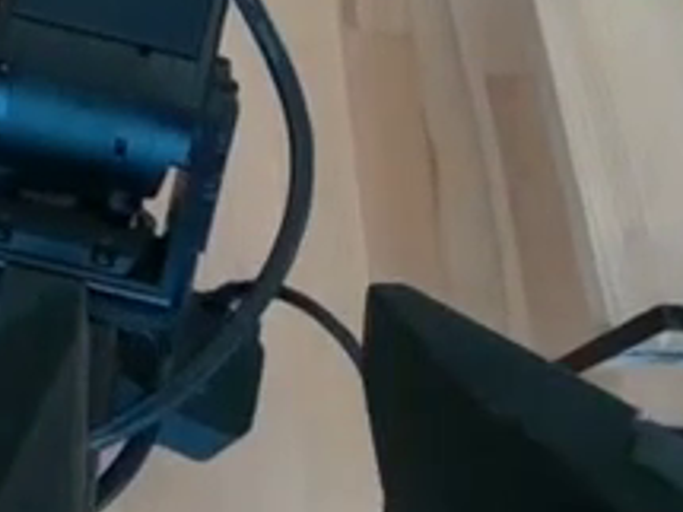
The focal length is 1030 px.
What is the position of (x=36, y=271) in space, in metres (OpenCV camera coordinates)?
(-0.089, 0.005, 0.290)

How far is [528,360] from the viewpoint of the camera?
91 mm

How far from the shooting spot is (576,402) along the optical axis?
84 mm

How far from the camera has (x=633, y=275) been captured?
466 millimetres

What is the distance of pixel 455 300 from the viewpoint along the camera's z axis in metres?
0.607

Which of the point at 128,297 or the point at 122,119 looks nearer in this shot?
the point at 122,119

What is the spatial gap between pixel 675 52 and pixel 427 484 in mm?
476

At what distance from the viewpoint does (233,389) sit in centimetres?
39.0

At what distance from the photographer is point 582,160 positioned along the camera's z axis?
1.582 ft

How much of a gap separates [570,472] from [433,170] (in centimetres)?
56.9

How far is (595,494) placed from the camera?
0.070m

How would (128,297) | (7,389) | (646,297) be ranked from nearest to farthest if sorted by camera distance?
1. (7,389)
2. (128,297)
3. (646,297)

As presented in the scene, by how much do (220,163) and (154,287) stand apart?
43mm

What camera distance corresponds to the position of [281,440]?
1.761 ft

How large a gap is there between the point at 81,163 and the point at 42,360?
21.2 centimetres

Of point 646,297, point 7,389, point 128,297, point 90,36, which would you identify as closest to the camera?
point 7,389

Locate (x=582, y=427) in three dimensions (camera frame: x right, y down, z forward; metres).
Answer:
(0.016, 0.012, 0.079)

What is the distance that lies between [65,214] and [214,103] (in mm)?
55

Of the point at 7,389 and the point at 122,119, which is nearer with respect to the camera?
the point at 7,389

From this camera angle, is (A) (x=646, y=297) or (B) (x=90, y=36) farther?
(A) (x=646, y=297)

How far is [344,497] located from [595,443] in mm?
475

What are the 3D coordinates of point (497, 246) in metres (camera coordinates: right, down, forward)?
(0.086, -0.007, 0.631)

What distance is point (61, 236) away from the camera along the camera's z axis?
290mm
